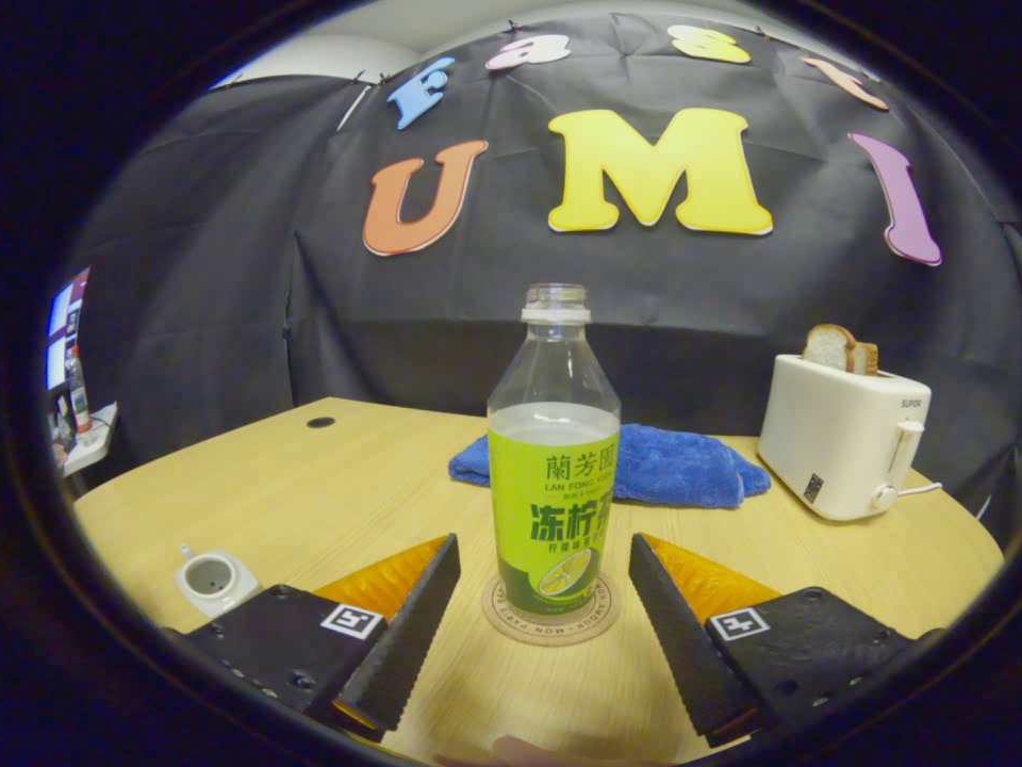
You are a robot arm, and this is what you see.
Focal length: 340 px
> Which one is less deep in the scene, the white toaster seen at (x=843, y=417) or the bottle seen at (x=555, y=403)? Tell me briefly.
The closer one is the bottle.
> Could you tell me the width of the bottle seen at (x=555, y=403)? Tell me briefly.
Approximately 5.7 centimetres.
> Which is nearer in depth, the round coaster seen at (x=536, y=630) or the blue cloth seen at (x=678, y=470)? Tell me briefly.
It looks like the round coaster is nearer.
